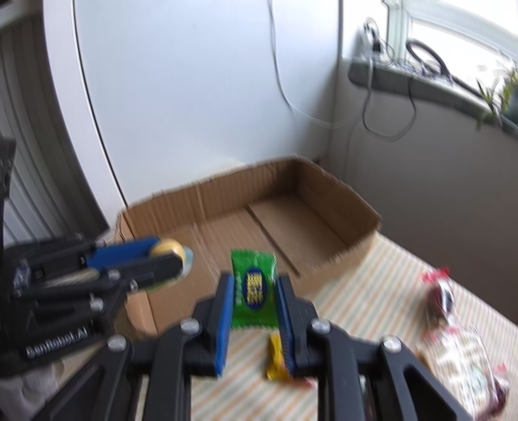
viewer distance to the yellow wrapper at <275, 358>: 17.9 centimeters
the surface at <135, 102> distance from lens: 27.2 centimeters
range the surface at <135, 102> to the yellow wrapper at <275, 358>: 34.5 centimeters
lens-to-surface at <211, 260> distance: 27.0 centimeters
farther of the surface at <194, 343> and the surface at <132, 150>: The surface at <132, 150>
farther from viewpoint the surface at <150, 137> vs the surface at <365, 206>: The surface at <150, 137>
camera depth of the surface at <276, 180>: 34.4 centimeters
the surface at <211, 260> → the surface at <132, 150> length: 19.6 centimeters
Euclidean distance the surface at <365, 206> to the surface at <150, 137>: 30.5 centimeters
